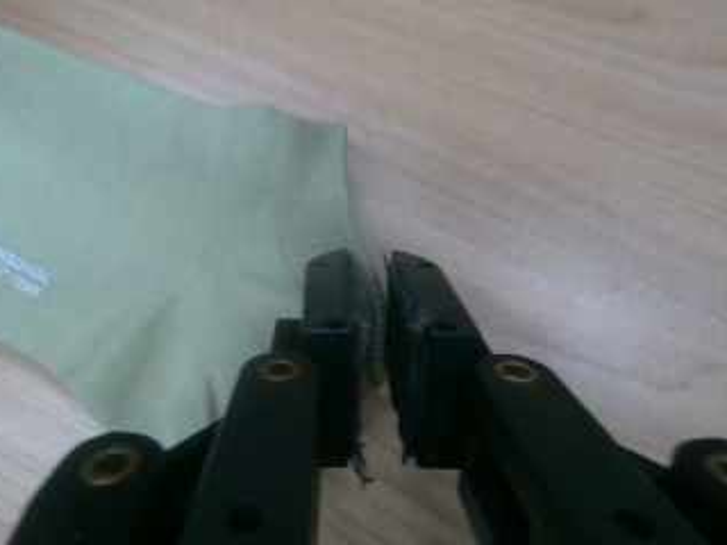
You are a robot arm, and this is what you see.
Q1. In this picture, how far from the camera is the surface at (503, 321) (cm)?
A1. 13.2

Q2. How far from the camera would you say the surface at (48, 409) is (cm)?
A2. 11.8

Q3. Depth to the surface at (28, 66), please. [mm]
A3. 137

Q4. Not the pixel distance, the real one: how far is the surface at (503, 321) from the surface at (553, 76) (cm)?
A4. 8.0

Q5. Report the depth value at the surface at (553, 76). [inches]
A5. 6.1

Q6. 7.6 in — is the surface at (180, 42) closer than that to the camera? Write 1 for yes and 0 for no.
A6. 1

